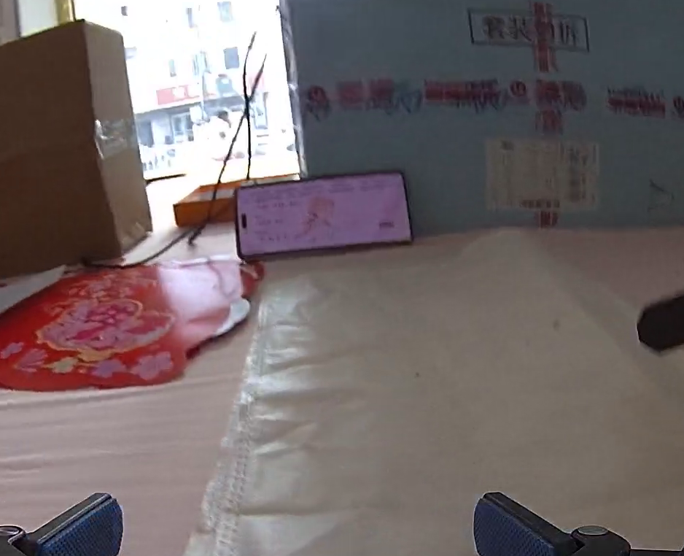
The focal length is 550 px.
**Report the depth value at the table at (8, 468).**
20.7 centimetres.

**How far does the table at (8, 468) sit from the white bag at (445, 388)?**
21.4 centimetres.

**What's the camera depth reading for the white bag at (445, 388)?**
25.6 centimetres.

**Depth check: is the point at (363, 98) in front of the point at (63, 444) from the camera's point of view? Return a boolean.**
False

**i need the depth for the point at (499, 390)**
24.9 centimetres.

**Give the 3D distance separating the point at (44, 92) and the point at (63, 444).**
46.3 centimetres.

